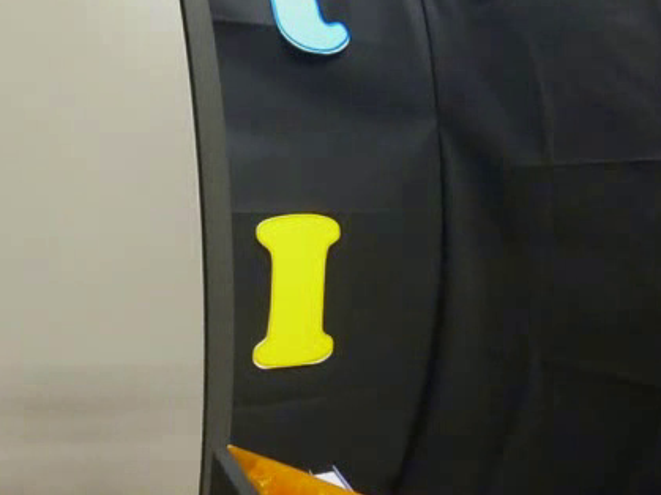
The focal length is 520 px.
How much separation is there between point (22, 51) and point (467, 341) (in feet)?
3.162

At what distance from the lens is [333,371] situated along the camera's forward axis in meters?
1.003

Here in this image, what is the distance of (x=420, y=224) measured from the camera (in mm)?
1044

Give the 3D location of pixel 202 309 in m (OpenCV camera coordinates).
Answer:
(-0.069, 0.039, 0.269)

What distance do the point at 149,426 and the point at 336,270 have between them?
28.74 inches

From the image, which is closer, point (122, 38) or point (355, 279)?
point (122, 38)

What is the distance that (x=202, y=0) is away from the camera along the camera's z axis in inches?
10.19

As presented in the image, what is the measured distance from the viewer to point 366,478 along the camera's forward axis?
107.1 centimetres

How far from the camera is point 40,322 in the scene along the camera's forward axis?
0.234 meters

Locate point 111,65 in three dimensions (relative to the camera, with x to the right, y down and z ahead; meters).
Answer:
(-0.111, -0.114, 0.239)

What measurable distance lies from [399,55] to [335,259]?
19.72 inches

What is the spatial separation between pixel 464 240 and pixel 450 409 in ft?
1.250

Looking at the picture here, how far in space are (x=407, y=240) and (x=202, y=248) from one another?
802mm

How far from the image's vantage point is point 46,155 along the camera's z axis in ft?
0.748

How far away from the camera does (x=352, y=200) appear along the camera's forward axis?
985 millimetres

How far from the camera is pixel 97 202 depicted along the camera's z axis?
0.241 meters

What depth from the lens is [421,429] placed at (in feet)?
3.524

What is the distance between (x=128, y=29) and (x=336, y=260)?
0.767 meters

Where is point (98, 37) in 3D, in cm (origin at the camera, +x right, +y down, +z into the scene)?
(-11.6, -13.4, 23.5)

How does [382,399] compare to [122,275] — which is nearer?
[122,275]

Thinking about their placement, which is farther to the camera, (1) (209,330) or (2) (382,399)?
(2) (382,399)
